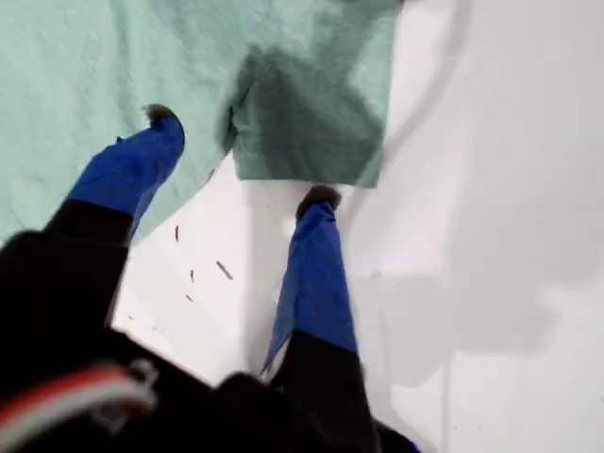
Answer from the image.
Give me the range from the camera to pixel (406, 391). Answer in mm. 290 mm
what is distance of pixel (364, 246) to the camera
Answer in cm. 26.0 cm
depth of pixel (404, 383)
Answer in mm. 288 mm
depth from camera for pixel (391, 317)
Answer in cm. 27.2 cm
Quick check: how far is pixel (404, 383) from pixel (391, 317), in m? 0.048 m
